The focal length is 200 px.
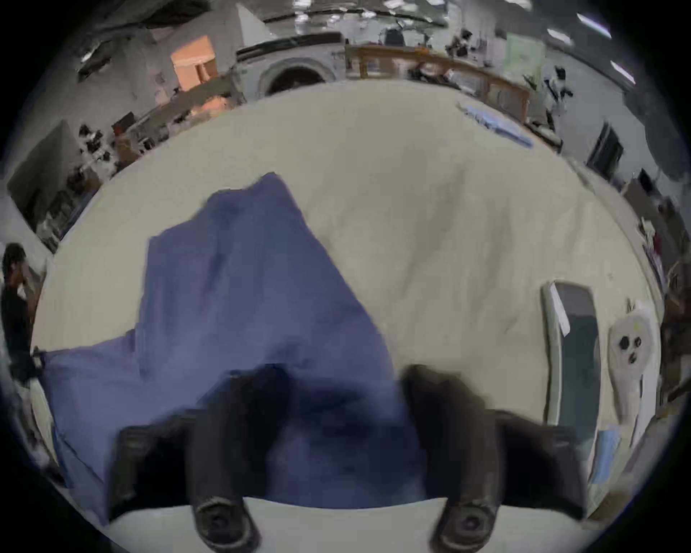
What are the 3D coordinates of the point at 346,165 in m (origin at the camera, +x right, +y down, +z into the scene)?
(0.001, -0.122, 0.203)

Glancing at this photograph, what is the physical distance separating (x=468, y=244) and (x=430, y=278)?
0.052 m

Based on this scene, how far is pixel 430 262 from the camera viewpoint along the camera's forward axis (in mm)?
143

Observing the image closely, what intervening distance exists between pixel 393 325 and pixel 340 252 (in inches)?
2.51

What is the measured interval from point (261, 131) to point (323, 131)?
0.122 metres

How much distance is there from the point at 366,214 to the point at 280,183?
0.100 m

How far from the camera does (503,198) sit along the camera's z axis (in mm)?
183

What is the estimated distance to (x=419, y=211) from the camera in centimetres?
16.7

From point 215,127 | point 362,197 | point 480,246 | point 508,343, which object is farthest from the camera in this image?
point 215,127

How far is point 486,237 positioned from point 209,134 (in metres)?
0.551

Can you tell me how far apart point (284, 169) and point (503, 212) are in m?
0.247

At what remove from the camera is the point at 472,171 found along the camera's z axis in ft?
0.670

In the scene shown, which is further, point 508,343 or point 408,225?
point 408,225

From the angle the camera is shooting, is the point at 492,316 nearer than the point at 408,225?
Yes

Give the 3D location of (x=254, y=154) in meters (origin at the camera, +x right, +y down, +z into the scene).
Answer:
(-0.125, -0.167, 0.231)

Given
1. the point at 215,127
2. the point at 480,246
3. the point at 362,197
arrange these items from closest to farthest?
1. the point at 480,246
2. the point at 362,197
3. the point at 215,127

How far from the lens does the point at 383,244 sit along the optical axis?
0.151 metres

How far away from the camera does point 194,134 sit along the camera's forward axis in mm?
358

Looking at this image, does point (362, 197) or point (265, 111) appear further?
point (265, 111)

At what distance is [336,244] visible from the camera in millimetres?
152

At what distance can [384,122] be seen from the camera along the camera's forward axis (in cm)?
27.2

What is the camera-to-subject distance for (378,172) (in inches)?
7.68

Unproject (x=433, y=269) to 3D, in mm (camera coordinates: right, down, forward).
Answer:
(64, -5, 140)
